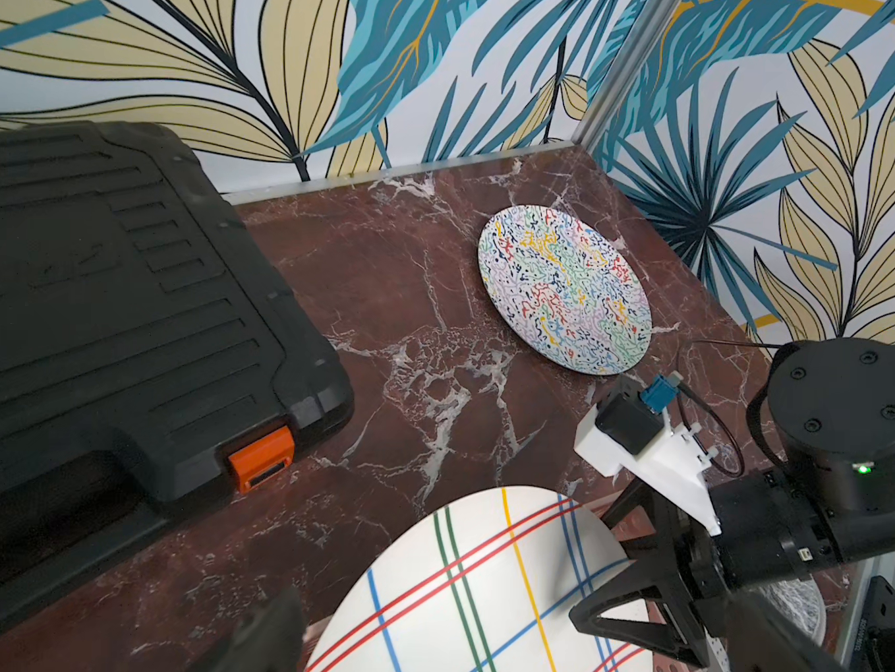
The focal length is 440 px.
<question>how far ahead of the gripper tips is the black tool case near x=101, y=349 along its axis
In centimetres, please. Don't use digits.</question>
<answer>Seventeen centimetres</answer>
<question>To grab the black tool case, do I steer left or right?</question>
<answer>Left</answer>
